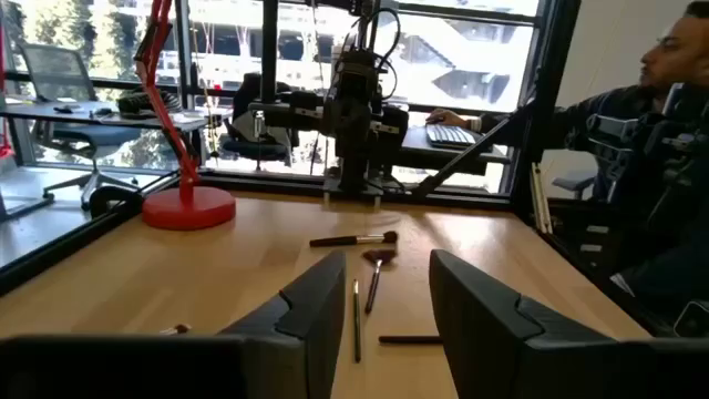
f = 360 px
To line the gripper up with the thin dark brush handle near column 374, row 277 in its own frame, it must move 19 cm down.
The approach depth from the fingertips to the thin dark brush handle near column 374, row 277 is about 31 cm.
